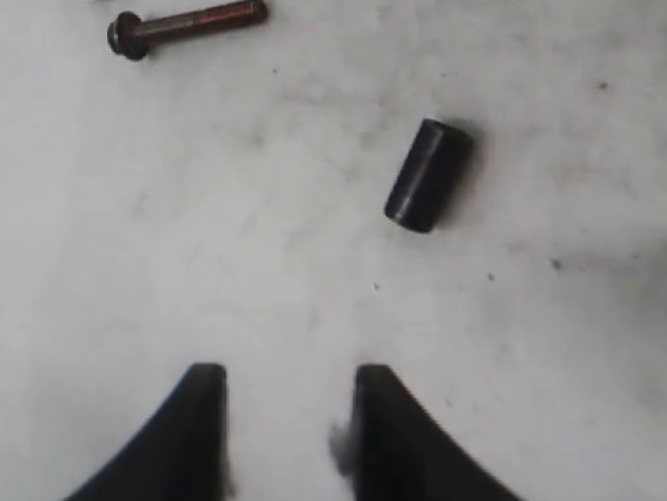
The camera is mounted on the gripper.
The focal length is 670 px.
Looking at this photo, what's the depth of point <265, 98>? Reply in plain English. The camera is separated from point <265, 98> by 24.5 cm.
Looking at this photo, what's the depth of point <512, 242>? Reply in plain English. The camera is separated from point <512, 242> by 20.8 cm.
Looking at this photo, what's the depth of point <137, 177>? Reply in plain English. The camera is separated from point <137, 177> by 28.0 cm.
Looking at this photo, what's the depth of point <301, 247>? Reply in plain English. The camera is separated from point <301, 247> by 24.5 cm.
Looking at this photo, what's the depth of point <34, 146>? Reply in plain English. The camera is separated from point <34, 146> by 31.0 cm.
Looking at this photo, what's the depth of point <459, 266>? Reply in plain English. The camera is separated from point <459, 266> by 21.7 cm.
